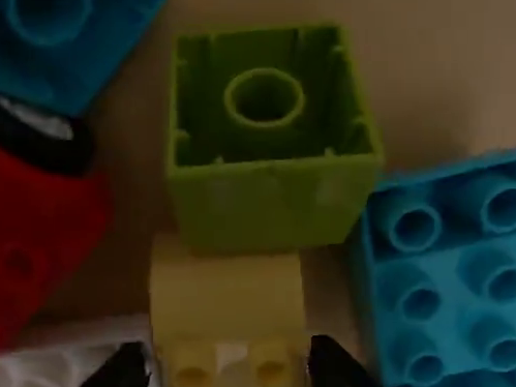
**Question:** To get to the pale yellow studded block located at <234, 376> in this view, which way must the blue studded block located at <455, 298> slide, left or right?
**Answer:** left

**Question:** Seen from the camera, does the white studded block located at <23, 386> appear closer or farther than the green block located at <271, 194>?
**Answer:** farther

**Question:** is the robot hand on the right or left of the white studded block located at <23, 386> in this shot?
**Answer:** right

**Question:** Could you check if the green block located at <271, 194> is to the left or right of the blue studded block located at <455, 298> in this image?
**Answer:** left

